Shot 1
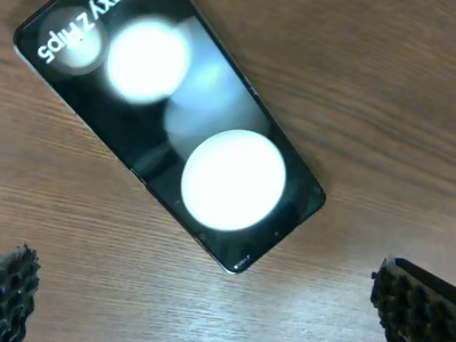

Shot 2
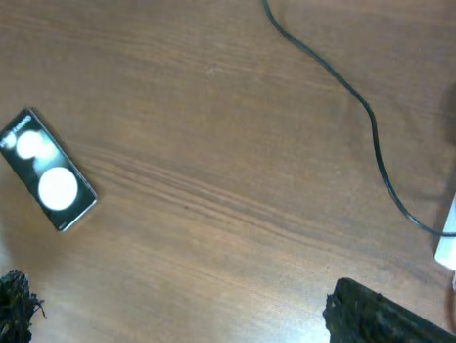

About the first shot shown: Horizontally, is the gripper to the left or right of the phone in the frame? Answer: right
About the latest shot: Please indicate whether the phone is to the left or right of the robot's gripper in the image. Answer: left
